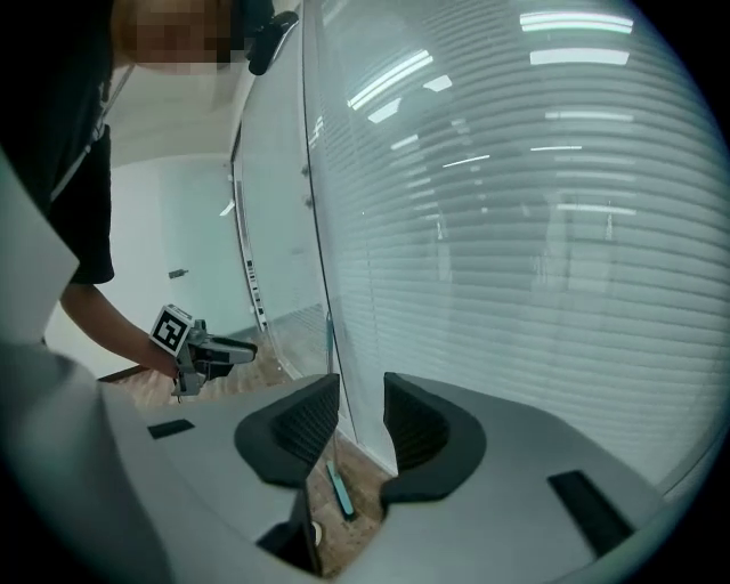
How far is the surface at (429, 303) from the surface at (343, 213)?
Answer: 28.1 centimeters
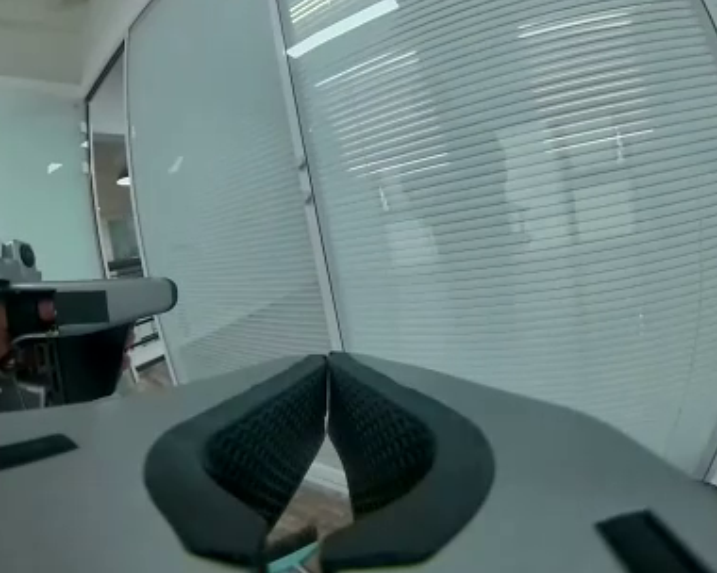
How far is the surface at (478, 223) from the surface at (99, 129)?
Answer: 255.6 centimeters
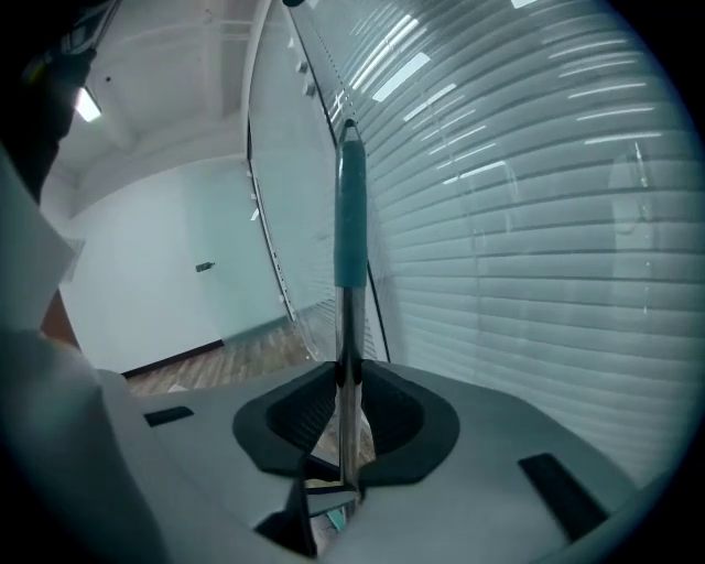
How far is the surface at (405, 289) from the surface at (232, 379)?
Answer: 163.8 centimeters
